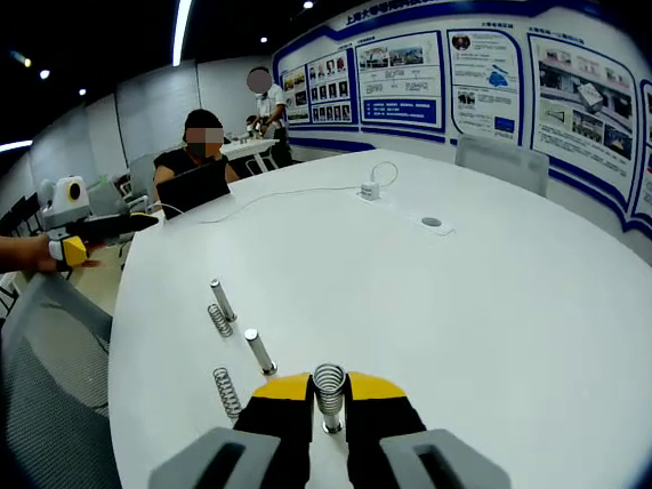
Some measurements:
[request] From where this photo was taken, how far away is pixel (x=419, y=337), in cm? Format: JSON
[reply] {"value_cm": 22.5}
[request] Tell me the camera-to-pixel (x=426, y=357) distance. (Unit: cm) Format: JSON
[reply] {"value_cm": 20.3}
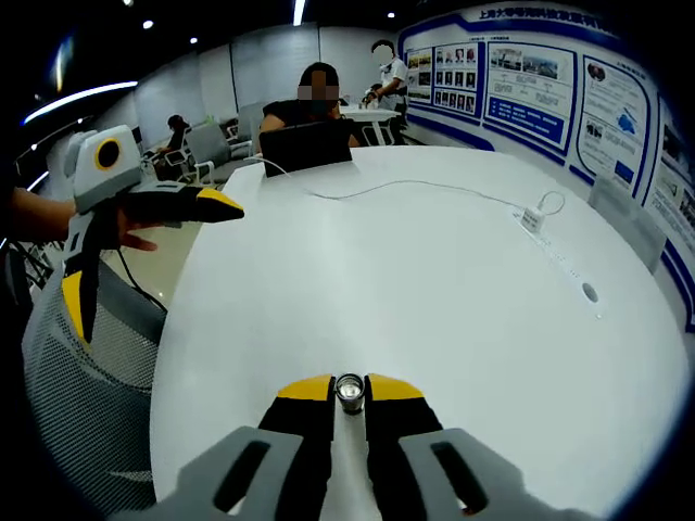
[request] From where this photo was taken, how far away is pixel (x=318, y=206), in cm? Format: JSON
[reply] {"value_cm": 37.8}
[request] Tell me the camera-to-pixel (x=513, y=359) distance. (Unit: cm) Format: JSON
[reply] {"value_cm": 16.8}
